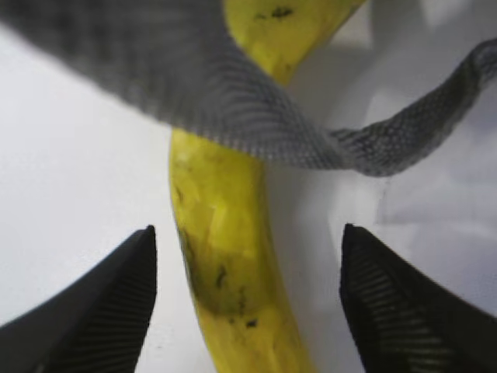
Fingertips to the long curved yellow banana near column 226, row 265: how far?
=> 8 mm
